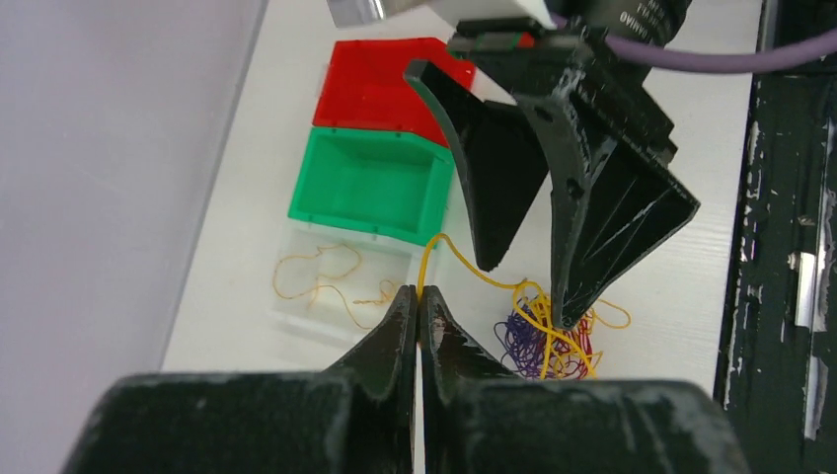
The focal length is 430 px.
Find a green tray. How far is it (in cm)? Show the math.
Pixel: (376, 175)
Endpoints: (302, 166), (447, 195)
Apparent span = √((447 − 302)² + (195 − 166)²) = 148 px
True span ≈ 18.3 cm
Distance = focal length × true span / apparent span = 430 × 18.3 / 148 = 53.2 cm
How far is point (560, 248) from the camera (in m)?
0.180
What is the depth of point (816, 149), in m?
0.418
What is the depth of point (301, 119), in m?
0.648
